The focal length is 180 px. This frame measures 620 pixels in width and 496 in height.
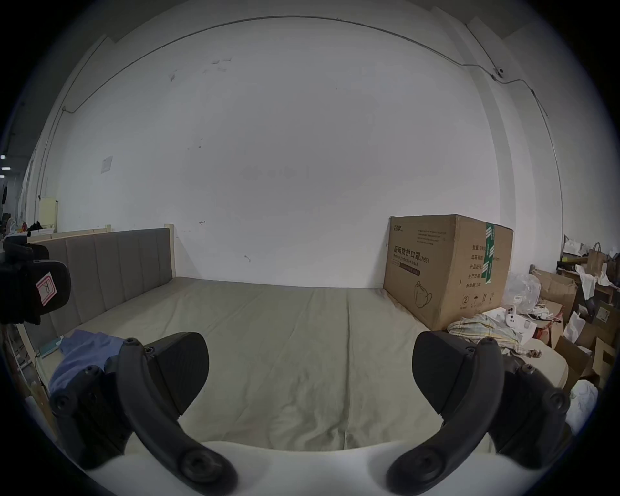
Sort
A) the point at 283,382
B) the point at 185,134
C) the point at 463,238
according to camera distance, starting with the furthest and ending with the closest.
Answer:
the point at 185,134 → the point at 463,238 → the point at 283,382

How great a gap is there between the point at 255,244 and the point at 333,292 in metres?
0.568

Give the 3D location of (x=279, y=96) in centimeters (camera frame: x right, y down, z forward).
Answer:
(-21.2, -107.4, 99.2)

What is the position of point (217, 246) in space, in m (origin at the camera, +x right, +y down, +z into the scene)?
(-0.611, -0.012, 1.117)

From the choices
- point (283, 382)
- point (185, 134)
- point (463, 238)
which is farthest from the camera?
point (185, 134)

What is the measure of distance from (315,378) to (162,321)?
24.48 inches

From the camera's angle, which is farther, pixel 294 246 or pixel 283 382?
pixel 294 246

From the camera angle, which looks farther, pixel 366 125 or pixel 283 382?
pixel 366 125

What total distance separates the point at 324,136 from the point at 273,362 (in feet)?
4.038

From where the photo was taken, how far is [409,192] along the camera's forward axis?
1.104 meters

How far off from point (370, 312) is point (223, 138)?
139.3cm

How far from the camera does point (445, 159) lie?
3.477ft

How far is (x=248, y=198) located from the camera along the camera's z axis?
1087mm

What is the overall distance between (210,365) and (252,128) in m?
1.297

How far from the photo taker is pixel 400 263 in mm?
1000

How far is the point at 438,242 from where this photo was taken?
2.201 feet

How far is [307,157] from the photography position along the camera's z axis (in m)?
1.069

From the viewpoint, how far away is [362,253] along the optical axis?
3.838 feet

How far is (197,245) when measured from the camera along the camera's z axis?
1.108 metres

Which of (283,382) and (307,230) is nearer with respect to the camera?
(283,382)

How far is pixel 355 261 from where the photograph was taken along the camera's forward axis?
3.850ft

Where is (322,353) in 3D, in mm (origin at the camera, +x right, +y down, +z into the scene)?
(39, 332, 518)

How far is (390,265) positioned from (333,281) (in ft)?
1.290
